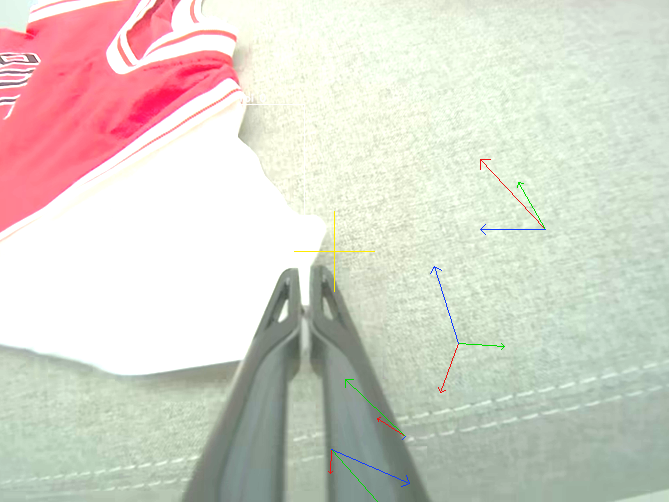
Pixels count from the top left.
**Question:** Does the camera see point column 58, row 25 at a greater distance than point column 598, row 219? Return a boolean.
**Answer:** true

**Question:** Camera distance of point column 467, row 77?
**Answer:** ~16.1 centimeters

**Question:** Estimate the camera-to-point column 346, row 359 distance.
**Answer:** ~7.2 centimeters

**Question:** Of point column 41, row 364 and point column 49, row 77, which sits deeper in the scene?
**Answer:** point column 49, row 77

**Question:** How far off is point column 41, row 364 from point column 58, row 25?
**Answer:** ~28.1 centimeters

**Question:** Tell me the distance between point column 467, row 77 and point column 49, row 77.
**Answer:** ~25.8 centimeters

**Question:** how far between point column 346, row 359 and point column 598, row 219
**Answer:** ~10.9 centimeters

